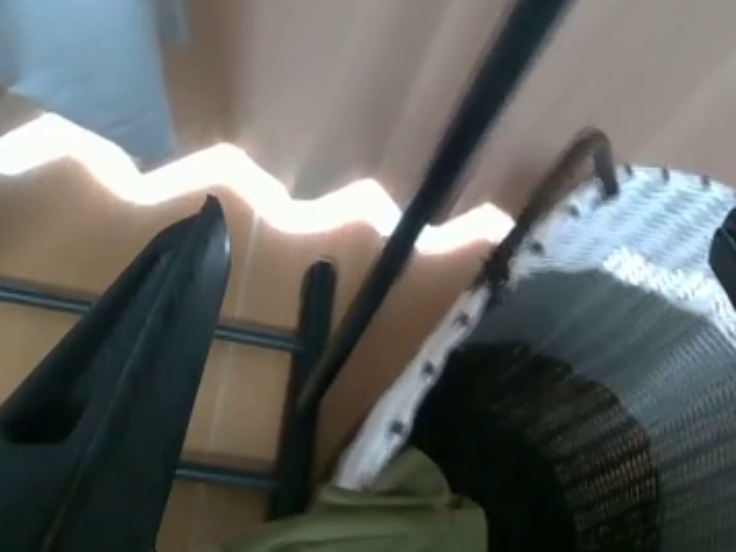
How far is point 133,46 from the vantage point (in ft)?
1.718

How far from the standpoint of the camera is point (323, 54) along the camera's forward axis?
0.664m

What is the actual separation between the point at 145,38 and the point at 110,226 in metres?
0.293

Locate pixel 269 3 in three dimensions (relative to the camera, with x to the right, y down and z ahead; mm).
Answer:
(-86, -245, 609)

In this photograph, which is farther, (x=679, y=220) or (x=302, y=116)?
(x=302, y=116)

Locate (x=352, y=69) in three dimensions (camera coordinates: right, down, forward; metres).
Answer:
(-0.013, -0.209, 0.682)

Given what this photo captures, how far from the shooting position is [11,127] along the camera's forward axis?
2.565ft

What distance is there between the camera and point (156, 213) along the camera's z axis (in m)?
0.796

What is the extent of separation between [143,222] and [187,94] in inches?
6.23

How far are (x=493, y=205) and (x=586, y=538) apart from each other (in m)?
0.414

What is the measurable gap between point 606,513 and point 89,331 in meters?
0.726

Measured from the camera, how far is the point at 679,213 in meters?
0.526

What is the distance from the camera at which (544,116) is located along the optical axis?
70.1 cm

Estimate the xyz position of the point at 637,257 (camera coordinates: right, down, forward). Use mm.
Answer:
(243, -16, 585)

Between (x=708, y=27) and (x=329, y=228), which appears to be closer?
(x=708, y=27)

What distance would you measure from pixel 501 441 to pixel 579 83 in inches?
15.87

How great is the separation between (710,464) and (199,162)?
0.650 meters

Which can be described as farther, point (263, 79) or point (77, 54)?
point (263, 79)

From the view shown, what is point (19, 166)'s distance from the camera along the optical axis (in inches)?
30.32

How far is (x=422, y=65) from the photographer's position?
66.6 cm

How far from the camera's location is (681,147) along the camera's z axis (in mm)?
723
